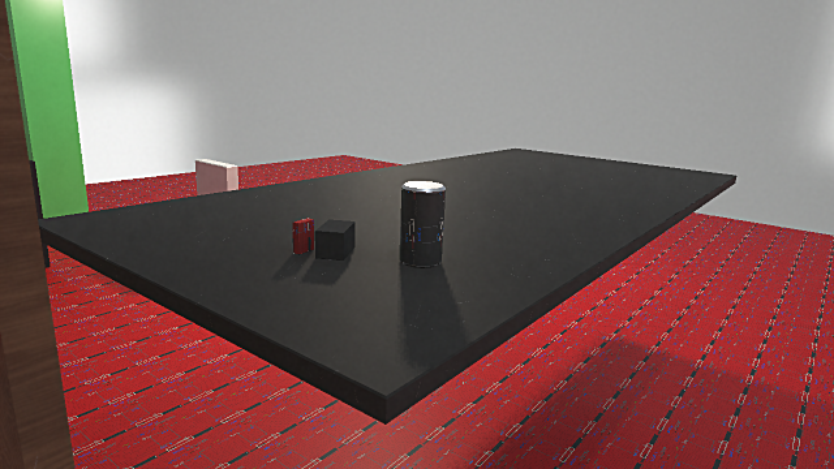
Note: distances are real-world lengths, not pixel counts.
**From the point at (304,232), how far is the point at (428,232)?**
20.1 centimetres

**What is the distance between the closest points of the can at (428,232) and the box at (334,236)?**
8.3 centimetres

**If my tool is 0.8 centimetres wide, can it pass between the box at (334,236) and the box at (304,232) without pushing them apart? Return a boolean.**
True

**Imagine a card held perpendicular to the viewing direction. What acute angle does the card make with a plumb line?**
16°

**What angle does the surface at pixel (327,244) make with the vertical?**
0°

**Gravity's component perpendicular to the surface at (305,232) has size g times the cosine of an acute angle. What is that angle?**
90°

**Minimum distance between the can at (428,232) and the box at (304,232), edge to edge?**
14.4 centimetres

